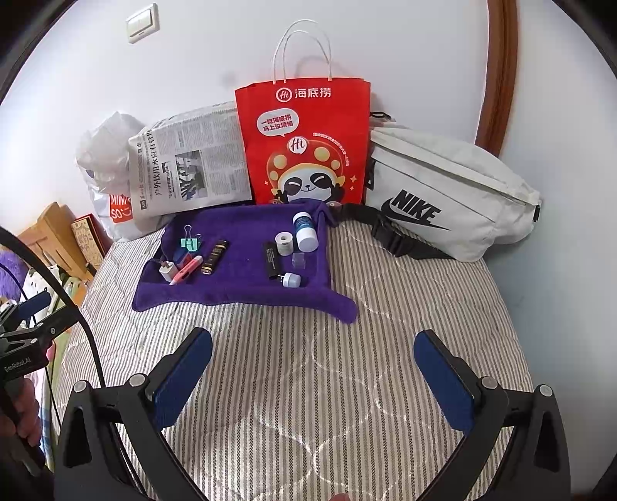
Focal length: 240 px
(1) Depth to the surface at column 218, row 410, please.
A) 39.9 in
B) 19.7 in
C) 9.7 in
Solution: C
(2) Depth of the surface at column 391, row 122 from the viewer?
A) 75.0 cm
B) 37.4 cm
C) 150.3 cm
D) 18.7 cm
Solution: B
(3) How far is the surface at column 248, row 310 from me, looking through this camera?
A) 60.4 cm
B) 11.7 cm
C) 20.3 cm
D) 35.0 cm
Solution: D
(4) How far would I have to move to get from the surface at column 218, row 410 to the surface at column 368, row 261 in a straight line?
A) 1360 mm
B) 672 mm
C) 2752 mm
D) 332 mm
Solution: D
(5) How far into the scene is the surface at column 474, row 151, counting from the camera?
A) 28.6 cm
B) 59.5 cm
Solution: A
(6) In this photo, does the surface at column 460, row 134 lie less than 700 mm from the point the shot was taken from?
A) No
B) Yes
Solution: B
